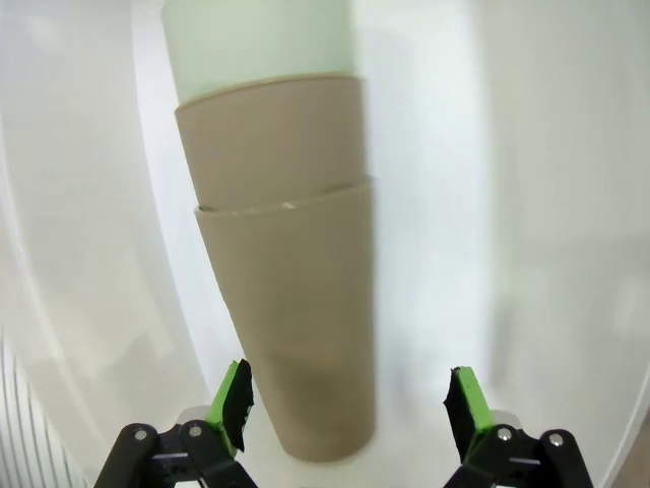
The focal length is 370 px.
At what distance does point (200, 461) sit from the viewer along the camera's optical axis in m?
0.079

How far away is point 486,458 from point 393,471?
0.220 m

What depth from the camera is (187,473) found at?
0.081 meters

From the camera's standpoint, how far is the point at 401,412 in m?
0.270

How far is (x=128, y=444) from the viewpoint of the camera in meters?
0.078

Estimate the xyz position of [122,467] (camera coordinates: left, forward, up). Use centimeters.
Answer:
(5.1, 7.0, -5.3)

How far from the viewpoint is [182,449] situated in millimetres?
84

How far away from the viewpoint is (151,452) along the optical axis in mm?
79

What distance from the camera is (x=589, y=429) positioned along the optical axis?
0.264 m

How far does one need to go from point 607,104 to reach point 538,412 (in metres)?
0.256

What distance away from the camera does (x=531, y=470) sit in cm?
7.6

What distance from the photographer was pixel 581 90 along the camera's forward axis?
174 mm

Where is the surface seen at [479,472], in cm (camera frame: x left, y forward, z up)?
(-3.9, 7.4, -5.4)

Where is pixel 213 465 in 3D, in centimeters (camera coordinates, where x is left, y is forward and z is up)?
(2.8, 7.8, -5.2)
